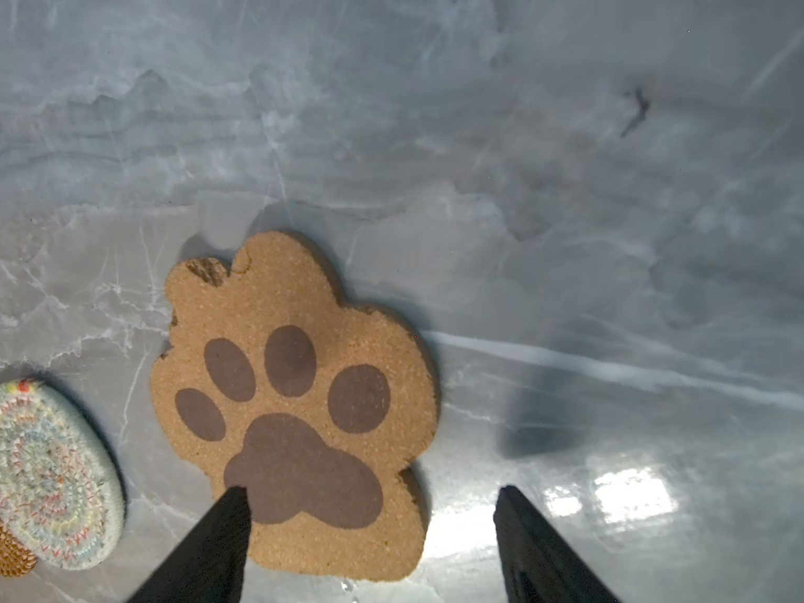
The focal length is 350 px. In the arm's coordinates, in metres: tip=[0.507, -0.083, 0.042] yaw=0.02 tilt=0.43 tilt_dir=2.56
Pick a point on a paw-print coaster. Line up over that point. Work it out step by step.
Paw-print coaster: pixel (297, 386)
Spot straight below the gripper: (397, 454)
Error right in the picture ≈ -0.036 m
Error up in the picture ≈ 0.017 m
Picture right, in the arm's axes = (cos(yaw), sin(yaw)) = (cos(0.02), sin(0.02)) = (1.000, 0.020)
Picture up, in the arm's axes = (-sin(yaw), cos(yaw)) = (-0.020, 1.000)
Move = error right × picture right + error up × picture up = -0.036 × (1.000, 0.020) + 0.017 × (-0.020, 1.000) = (-0.036, 0.016) m
Target = tip + move = (0.507, -0.083) + (-0.036, 0.016) = (0.471, -0.067) m
Distance to move = √((-0.036)² + 0.016²) = 0.039 m
Lined up before the move (within 0.02 m)? 0.039 ≥ 0.02, so no
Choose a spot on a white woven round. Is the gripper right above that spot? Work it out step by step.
White woven round: pixel (42, 461)
Spot straight below the gripper: (397, 454)
Error right in the picture ≈ -0.198 m
Error up in the picture ≈ -0.050 m
Picture right, in the arm's axes = (cos(yaw), sin(yaw)) = (cos(0.02), sin(0.02)) = (1.000, 0.020)
Picture up, in the arm's axes = (-sin(yaw), cos(yaw)) = (-0.020, 1.000)
Move = error right × picture right + error up × picture up = -0.198 × (1.000, 0.020) + (-0.050) × (-0.020, 1.000) = (-0.197, -0.054) m
Target = tip + move = (0.507, -0.083) + (-0.197, -0.054) = (0.310, -0.137) m
Distance to move = √((-0.197)² + (-0.054)²) = 0.204 m
Lined up (within 0.02 m)? 0.204 ≥ 0.02, so no
